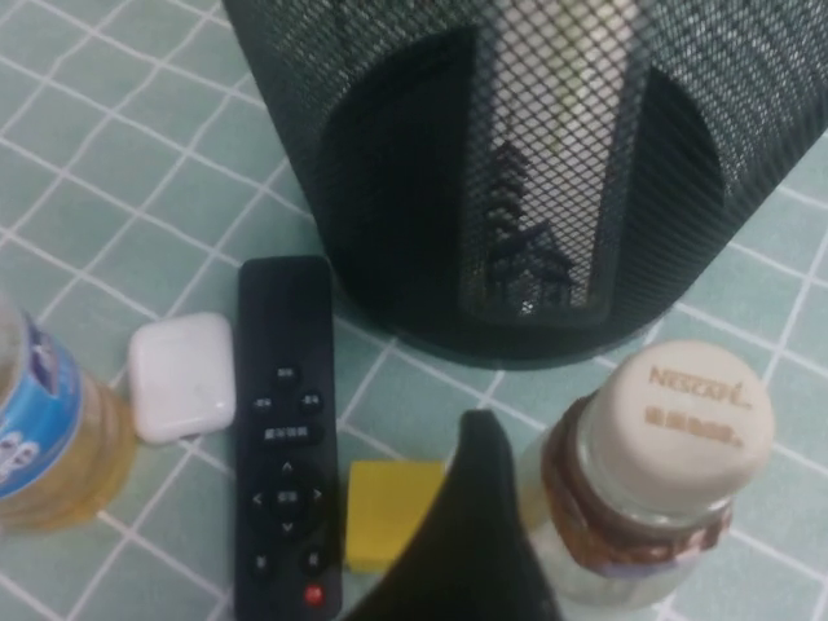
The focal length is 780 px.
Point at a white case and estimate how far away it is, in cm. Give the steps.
Position in the image: (183, 375)
Opposite edges: (177, 319), (185, 436)
Size in pixels = sqrt((185 - 177)**2 + (436 - 319)**2) = 117 px
Real size ~ 5.2 cm
Depth = focal length * real size / size in pixels = 780 * 5.2 / 117 = 34.7 cm
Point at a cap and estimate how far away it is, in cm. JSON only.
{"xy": [673, 406], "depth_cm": 15.6}
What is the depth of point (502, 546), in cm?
7.7
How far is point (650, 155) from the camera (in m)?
0.204
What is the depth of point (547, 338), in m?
0.312
